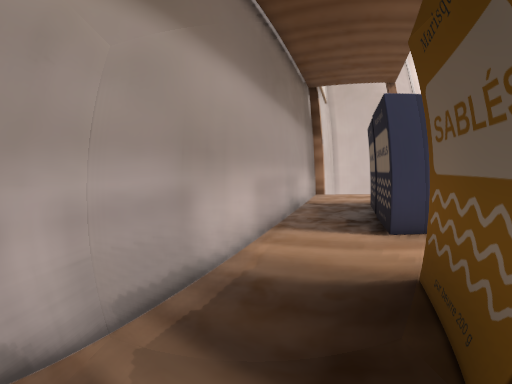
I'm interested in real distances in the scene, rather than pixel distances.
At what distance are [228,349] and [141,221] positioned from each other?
0.081 metres

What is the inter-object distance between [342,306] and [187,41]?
20.7 cm

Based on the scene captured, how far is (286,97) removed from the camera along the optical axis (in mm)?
397

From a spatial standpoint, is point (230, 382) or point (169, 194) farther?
point (169, 194)

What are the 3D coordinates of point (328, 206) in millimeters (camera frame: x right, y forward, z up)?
(142, 407, -28)

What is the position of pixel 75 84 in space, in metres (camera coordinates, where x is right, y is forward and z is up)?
(-0.084, 0.066, 0.050)

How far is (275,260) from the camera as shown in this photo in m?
0.165

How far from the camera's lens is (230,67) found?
19.8 cm

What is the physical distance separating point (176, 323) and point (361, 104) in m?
2.027

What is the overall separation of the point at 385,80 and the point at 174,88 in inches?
24.51

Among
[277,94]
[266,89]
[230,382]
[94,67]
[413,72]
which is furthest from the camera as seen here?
[413,72]

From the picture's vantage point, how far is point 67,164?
0.068m

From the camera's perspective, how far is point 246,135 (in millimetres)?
233

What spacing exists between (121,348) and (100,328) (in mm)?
26

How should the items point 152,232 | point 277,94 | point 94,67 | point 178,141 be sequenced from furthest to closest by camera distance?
point 277,94 > point 178,141 > point 152,232 > point 94,67

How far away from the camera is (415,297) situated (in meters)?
0.085

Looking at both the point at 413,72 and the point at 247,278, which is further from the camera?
the point at 413,72

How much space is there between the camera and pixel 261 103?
27.5 cm

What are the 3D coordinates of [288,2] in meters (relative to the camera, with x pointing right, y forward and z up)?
(0.050, 0.238, 0.290)

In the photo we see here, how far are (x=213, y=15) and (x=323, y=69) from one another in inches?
15.92

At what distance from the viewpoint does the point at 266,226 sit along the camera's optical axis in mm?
285

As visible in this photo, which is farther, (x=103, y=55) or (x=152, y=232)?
(x=152, y=232)

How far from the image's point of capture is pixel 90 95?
0.247 ft
